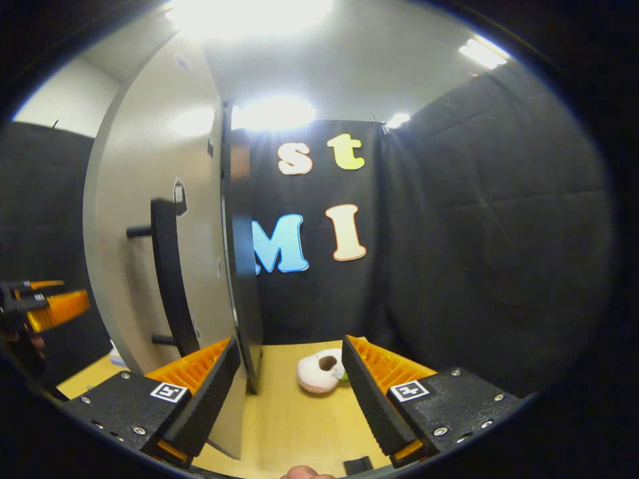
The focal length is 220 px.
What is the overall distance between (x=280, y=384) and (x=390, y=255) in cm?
85.0

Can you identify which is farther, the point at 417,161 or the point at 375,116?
the point at 375,116

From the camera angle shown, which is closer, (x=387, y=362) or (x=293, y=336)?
(x=387, y=362)

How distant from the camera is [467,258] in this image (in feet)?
2.325

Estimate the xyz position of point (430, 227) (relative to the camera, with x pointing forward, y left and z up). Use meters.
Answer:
(0.893, -0.518, 0.063)

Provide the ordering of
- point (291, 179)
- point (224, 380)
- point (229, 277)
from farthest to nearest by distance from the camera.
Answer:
point (291, 179)
point (229, 277)
point (224, 380)

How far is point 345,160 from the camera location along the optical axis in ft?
3.745

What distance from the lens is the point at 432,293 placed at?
83.8 cm

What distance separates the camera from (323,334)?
0.960 meters

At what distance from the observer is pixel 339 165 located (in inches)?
44.36

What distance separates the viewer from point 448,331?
2.363 feet

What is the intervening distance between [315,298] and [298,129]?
3.678ft

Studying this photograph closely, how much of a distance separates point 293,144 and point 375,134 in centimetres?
55.2

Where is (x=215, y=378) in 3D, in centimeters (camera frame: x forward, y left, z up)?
(8.2, 5.4, -8.7)

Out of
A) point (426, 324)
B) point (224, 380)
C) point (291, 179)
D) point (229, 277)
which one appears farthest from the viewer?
point (291, 179)

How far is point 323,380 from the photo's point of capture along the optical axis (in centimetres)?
49.0

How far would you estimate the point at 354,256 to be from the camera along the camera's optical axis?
3.406ft

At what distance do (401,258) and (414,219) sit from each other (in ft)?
0.753

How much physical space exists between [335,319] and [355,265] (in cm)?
32.2

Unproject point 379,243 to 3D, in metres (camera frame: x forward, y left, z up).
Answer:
(1.072, -0.314, -0.020)

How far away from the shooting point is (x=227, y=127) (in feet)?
1.385

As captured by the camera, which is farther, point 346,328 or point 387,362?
point 346,328

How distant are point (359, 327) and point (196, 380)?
1054mm
